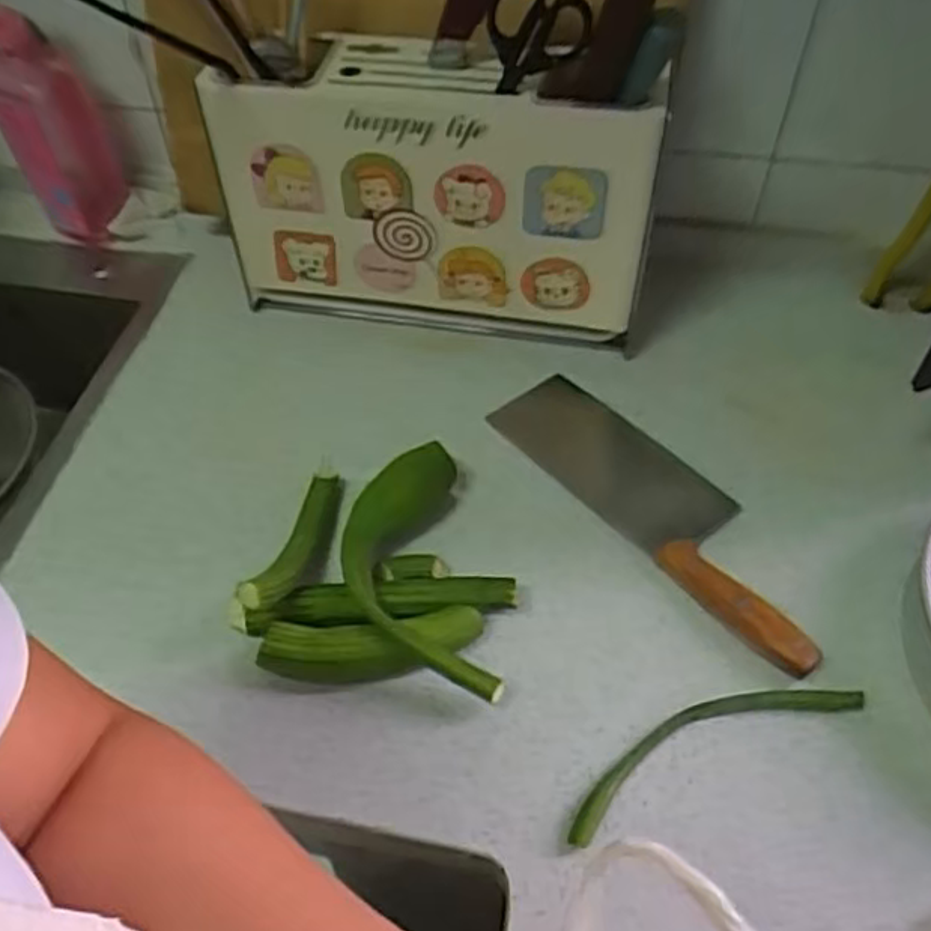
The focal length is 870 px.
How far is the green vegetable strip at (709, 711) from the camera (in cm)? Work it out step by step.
Endpoints: (565, 841), (864, 692)
Real size ≈ 21.2 cm
Size in the image = √((864 - 565)² + (841 - 692)²) = 334 px
Distance from the camera = focal length · real size / size in the image = 870 · 21.2 / 334 = 55.2 cm
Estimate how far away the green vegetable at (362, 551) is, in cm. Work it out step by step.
Endpoints: (433, 440), (487, 702)
Real size ≈ 19.1 cm
Size in the image = √((487 - 433)² + (702 - 440)²) = 268 px
Distance from the camera = focal length · real size / size in the image = 870 · 19.1 / 268 = 62.0 cm
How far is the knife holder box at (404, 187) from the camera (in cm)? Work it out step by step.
Endpoints: (199, 109), (662, 156)
Real size ≈ 39.2 cm
Size in the image = √((662 - 199)² + (156 - 109)²) = 465 px
Distance from the camera = focal length · real size / size in the image = 870 · 39.2 / 465 = 73.3 cm
